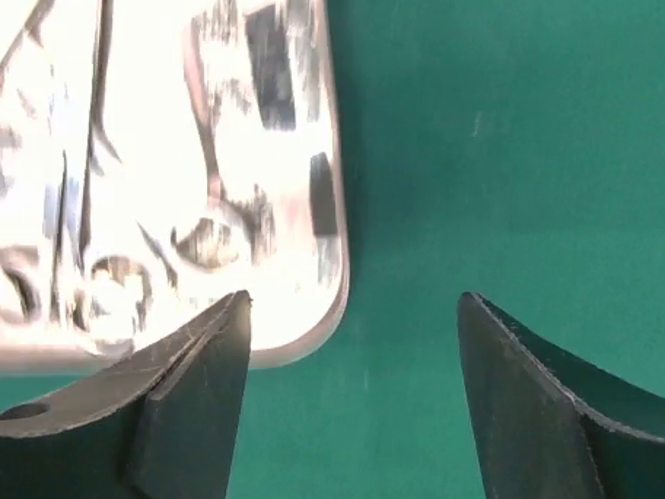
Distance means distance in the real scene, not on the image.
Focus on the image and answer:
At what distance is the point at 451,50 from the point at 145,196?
9.7 cm

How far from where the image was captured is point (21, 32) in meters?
0.152

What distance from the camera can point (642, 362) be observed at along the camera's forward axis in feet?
0.627

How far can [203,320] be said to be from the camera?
0.122 meters

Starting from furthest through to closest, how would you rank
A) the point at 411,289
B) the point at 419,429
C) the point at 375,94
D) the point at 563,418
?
the point at 419,429 > the point at 411,289 > the point at 375,94 > the point at 563,418

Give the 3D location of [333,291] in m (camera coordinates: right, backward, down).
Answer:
(0.000, -0.185, 0.013)

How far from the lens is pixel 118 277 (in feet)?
0.616

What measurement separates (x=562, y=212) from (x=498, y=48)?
0.053 meters

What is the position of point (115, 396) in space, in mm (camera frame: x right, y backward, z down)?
(-31, -83, 21)

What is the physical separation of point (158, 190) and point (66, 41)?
0.152 ft

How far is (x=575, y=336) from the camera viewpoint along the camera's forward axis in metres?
0.188

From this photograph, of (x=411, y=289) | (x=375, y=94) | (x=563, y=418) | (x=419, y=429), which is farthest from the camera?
(x=419, y=429)

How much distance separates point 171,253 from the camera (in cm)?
18.2

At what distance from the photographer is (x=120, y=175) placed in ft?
0.559

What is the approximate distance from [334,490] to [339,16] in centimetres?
17.9

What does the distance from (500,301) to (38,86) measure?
0.493ft

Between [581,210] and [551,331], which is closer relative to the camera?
[581,210]

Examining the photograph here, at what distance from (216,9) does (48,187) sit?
7.5 cm

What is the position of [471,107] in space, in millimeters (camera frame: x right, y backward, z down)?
(38, -153, -39)

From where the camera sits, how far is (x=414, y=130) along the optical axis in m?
0.157

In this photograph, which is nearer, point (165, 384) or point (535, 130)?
point (165, 384)

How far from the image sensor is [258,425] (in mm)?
217
